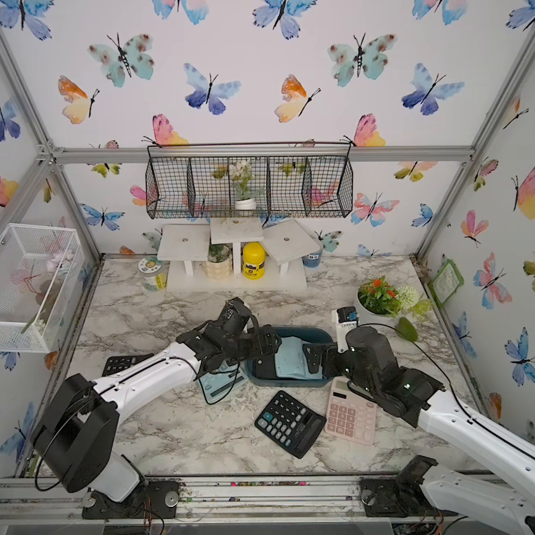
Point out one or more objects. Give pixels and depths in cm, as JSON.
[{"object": "white wooden riser shelf", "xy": [190, 274], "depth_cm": 115.4}, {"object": "sunflower seed can", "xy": [153, 271], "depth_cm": 107.7}, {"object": "cream bumpy plant pot", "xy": [219, 261], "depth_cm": 112.4}, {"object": "potted orange flower plant", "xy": [402, 301], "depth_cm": 91.9}, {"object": "black calculator front", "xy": [291, 424], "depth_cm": 83.4}, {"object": "pink calculator", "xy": [350, 415], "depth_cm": 85.6}]
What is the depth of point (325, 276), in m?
1.177
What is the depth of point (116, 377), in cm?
49.4
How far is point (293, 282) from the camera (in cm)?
115.5
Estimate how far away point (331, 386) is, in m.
0.898
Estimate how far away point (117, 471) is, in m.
0.569
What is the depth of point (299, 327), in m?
1.048
